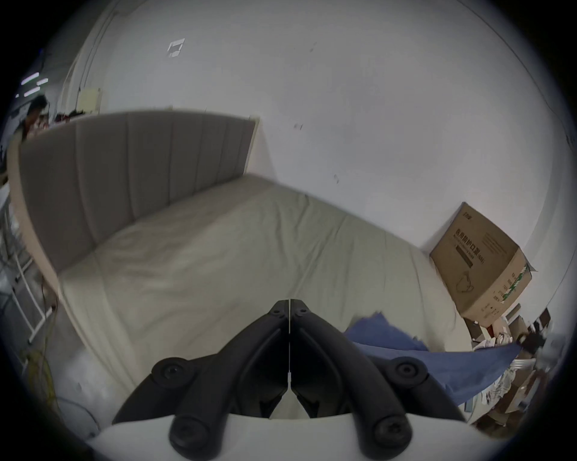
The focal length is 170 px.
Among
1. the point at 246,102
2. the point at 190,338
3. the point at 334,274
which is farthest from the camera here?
the point at 246,102

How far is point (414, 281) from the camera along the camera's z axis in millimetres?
634

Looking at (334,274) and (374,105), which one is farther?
(374,105)

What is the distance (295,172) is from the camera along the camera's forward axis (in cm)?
104.7

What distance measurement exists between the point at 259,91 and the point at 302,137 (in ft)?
1.42

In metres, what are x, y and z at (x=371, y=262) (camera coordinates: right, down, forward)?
(0.340, 0.129, 0.640)

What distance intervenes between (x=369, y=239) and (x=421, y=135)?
72.7 centimetres

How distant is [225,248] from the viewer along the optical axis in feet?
1.52

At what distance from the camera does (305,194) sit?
1.04 metres

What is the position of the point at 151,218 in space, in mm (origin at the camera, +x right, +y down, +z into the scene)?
(-454, -43, 446)

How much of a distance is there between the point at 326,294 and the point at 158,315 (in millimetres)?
402

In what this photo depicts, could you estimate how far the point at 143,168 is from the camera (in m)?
0.36

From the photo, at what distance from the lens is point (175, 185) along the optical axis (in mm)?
538

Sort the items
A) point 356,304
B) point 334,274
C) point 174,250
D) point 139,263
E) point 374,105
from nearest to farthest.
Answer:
point 139,263 → point 174,250 → point 356,304 → point 334,274 → point 374,105

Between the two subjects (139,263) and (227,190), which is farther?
(227,190)

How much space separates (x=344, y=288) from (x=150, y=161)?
70.8 cm

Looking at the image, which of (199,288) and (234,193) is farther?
(234,193)

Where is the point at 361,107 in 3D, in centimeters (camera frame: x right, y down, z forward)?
(42.0, -70.9, 75.3)

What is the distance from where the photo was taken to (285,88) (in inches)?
31.47

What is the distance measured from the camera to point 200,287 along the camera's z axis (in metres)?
0.34

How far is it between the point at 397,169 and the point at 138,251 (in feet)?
4.12

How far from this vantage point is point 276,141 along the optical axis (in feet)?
3.21

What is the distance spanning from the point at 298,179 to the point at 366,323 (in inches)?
35.78
